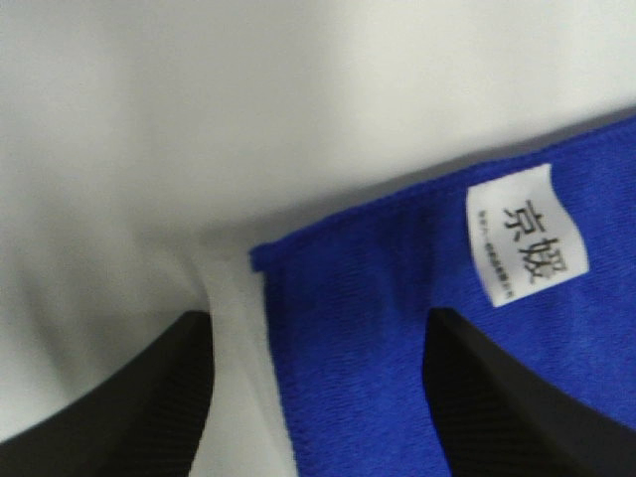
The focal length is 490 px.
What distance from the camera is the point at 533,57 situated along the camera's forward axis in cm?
12.7

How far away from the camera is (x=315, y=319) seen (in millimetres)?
130

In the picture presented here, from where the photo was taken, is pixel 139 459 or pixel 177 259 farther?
pixel 177 259

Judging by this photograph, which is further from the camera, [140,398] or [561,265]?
[561,265]

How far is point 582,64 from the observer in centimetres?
13.2

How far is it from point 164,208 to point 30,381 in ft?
0.17

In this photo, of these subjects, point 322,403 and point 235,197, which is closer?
point 235,197

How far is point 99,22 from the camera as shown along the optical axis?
0.10m

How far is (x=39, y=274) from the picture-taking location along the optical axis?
0.11m

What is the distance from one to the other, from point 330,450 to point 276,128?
9.6 cm

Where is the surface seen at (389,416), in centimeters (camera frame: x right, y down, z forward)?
(2.2, 6.0, 14.8)

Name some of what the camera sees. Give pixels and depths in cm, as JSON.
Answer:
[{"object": "tag", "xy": [527, 243], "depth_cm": 13.1}]

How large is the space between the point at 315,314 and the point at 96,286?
2.12 inches

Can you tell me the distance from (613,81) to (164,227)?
4.93 inches

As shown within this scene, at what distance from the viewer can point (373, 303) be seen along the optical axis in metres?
0.13

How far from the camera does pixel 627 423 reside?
0.18 meters

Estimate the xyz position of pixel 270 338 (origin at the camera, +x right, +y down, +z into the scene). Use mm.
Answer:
(-12, 32, 128)

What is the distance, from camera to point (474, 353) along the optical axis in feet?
0.31
